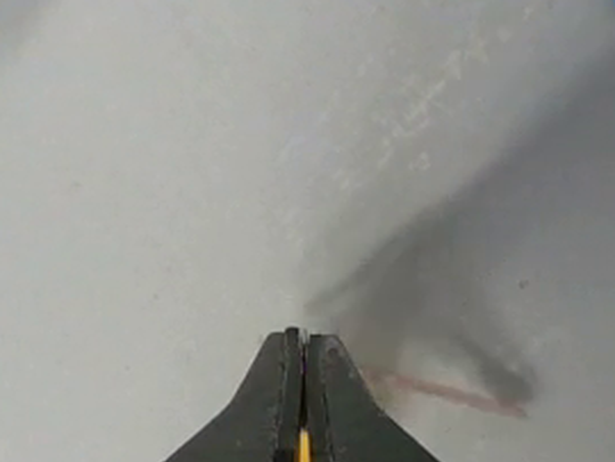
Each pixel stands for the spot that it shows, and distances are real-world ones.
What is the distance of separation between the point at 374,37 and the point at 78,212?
8.0 centimetres

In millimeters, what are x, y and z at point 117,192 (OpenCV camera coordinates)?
(-42, -8, 195)

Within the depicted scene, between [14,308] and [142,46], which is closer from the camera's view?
[142,46]

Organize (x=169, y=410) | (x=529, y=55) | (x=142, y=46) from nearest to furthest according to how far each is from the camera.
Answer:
(x=529, y=55)
(x=142, y=46)
(x=169, y=410)

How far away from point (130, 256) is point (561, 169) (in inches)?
3.74

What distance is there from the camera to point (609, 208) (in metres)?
0.159

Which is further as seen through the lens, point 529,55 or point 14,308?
point 14,308

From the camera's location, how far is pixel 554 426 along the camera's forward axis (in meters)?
0.174

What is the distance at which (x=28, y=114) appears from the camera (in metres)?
0.198

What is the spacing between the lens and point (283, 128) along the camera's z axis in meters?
0.177

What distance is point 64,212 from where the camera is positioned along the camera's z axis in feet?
0.663

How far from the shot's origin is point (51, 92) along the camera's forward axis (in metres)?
0.194

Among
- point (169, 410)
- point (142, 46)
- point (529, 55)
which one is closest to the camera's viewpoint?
point (529, 55)

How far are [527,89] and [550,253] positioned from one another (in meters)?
0.031

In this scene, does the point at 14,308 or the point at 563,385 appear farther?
the point at 14,308

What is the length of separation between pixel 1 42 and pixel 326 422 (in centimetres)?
13.2

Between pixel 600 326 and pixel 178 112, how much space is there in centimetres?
9.3

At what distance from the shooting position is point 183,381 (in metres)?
0.204

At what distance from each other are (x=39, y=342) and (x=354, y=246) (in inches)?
3.40

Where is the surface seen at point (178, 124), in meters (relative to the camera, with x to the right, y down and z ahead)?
(-0.027, -0.022, 0.185)

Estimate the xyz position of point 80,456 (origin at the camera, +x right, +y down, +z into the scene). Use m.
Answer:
(-0.057, 0.057, 0.222)

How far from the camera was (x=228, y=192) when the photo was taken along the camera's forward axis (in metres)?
0.185

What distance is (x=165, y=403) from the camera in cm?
20.7
